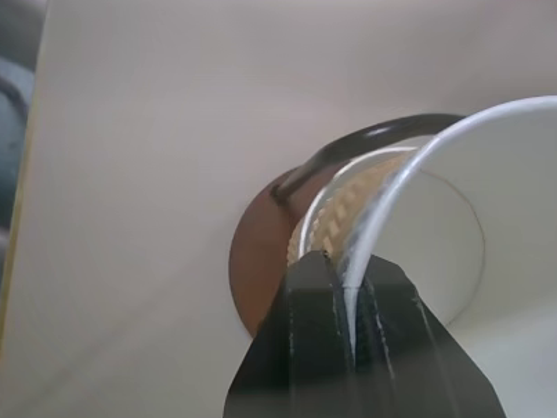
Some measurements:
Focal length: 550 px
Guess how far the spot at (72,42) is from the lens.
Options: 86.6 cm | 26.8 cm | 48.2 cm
26.8 cm
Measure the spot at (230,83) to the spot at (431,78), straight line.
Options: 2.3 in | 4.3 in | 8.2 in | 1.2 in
4.3 in
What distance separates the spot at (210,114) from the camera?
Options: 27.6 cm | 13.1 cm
27.6 cm
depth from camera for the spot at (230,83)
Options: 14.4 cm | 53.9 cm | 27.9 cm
27.9 cm
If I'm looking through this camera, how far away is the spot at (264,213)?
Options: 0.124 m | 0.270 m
0.270 m
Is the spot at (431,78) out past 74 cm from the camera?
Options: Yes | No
No
